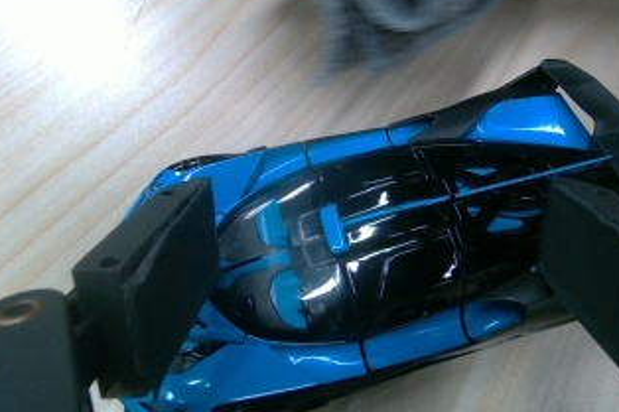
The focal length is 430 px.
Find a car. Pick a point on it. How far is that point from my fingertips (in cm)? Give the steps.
Where the fingertips would meet: pixel (373, 204), depth ≈ 11.4 cm
Car: pixel (379, 221), depth ≈ 9.8 cm
Ahead = object depth - fingertip depth = 9.8 - 11.4 = -1.6 cm
Right of the fingertips ≈ 0.0 cm
Down from the fingertips ≈ 0.3 cm
Straight-line distance = sqrt(ahead^2 + right^2 + down^2) = sqrt((-1.6)^2 + 0.0^2 + 0.3^2) = 1.6 cm
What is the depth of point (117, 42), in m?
0.168
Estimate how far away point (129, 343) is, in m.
0.061
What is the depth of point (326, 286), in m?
0.096
